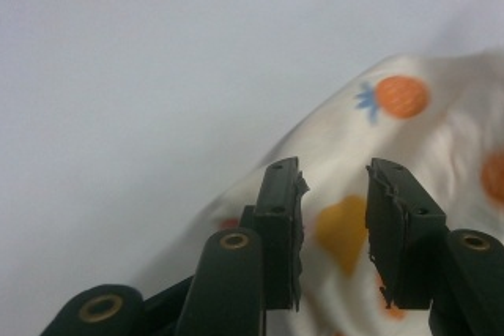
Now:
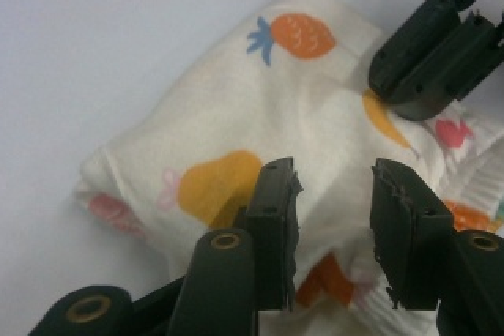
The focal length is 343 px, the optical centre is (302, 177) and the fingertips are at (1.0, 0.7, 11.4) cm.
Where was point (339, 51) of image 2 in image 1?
[432, 108]
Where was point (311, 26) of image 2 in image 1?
[409, 88]
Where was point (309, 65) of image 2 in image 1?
[406, 124]
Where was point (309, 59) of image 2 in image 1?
[406, 118]
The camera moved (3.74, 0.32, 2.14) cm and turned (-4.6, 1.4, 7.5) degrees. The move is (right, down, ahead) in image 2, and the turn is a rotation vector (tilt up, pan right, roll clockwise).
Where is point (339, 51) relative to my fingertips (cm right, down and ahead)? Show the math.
Same point in image 1: (432, 108)
Lens distortion: small
With the camera's turn undone = (432, 108) rotated by (4.6, -1.4, -7.5) degrees = (413, 63)
Parallax in x = 413 − 339 = 74 px
Pixels from centre = 413 − 302 = 111 px
Depth = (focal length × move right − pixels from centre × move ahead) / parallax = (343 × 3.74 − 111 × 2.14) / 74 = (1282.82 − 237.54) / 74 = 1045.28 / 74 = 14.1 cm
Right of the camera = (x − centre x) × depth / focal length = (339 − 302) × 14.1 / 343 = 1.5 cm
Down from the camera = (y − centre y) × depth / focal length = (51 − 177) × 14.1 / 343 = -5.2 cm
Offset = (right, down, depth) − fingertips = (1.5, -5.2, 14.1) − (1.0, 0.7, 11.4) = (0.5, -5.9, 2.7) cm
Is that point where the fingertips would close? no
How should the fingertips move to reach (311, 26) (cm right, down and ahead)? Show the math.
Same point in image 1: (409, 88)
Lens distortion: small
With the camera's turn undone = (409, 88) rotated by (4.6, -1.4, -7.5) degrees = (388, 46)
Parallax in x = 388 − 311 = 77 px
Pixels from centre = 388 − 302 = 86 px
Depth = (focal length × move right − pixels from centre × move ahead) / parallax = (343 × 3.74 − 86 × 2.14) / 77 = (1282.82 − 184.04) / 77 = 1098.78 / 77 = 14.3 cm
Right of the camera = (x − centre x) × depth / focal length = (311 − 302) × 14.3 / 343 = 0.4 cm
Down from the camera = (y − centre y) × depth / focal length = (26 − 177) × 14.3 / 343 = -6.3 cm
Offset = (right, down, depth) − fingertips = (0.4, -6.3, 14.3) − (1.0, 0.7, 11.4) = (-0.6, -7.0, 2.9) cm
Is that point where the fingertips would close? no
